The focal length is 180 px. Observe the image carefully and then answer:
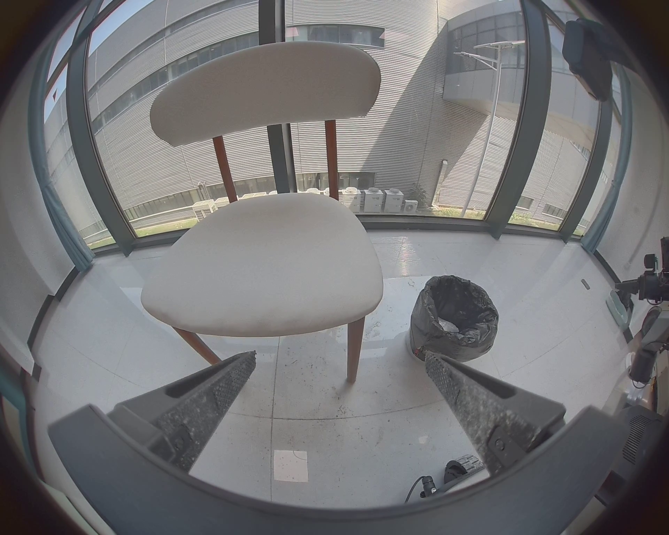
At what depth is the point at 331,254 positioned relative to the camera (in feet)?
0.875

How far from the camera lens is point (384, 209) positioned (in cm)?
109.4

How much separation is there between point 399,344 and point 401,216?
2.753ft

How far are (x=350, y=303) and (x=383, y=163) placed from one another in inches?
37.62

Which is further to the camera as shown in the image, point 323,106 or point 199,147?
point 199,147

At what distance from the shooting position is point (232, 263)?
25.3 centimetres

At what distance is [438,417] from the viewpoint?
40.8cm

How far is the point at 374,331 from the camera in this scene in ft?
2.109

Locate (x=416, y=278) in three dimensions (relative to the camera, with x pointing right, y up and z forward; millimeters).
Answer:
(401, -51, 839)

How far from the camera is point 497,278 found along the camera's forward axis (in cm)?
82.7

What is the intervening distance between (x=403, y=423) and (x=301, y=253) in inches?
22.12

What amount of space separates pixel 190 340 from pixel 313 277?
11.15 inches

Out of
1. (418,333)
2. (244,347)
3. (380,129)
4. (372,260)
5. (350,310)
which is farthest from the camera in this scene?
(380,129)

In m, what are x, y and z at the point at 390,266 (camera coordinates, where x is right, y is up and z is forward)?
(0.286, 0.004, 0.898)

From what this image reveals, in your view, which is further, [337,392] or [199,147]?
[199,147]

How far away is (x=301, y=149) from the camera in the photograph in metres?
0.822

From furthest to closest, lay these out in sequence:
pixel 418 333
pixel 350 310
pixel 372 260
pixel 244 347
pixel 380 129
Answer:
1. pixel 380 129
2. pixel 244 347
3. pixel 418 333
4. pixel 372 260
5. pixel 350 310

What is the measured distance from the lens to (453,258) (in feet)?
3.112

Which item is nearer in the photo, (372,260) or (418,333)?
(372,260)

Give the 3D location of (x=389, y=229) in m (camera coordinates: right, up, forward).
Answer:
(0.355, 0.249, 1.125)

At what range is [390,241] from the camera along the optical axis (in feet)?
3.469

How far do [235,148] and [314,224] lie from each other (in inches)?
31.52

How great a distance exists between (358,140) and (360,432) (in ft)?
3.902
